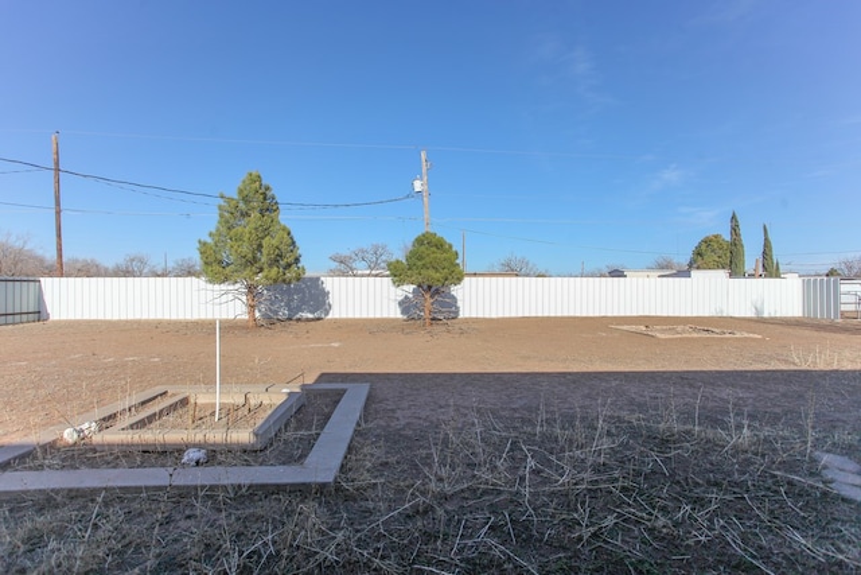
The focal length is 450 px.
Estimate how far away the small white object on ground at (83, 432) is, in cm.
355.7
